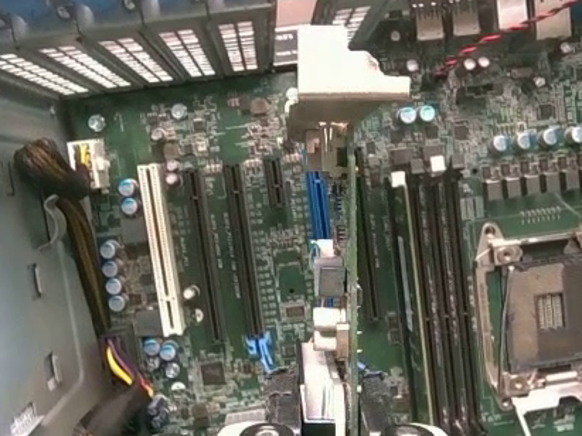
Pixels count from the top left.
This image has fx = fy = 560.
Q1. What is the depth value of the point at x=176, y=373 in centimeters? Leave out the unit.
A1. 28.9

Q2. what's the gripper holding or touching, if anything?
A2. it looks like it's holding an upright green circuit board with a pale bracket at one end.

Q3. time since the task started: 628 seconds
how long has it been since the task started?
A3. it's been 628 seconds since the task started.

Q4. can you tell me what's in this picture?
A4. it's a view down into an open computer case, showing a green motherboard with expansion slots, a cpu socket, some cables and an upright circuit board in the middle.

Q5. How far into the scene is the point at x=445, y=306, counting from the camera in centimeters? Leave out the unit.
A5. 29.1

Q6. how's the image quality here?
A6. well lit but a bit soft

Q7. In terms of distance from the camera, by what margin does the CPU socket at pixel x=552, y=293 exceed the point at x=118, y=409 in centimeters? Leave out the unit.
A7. 6.4

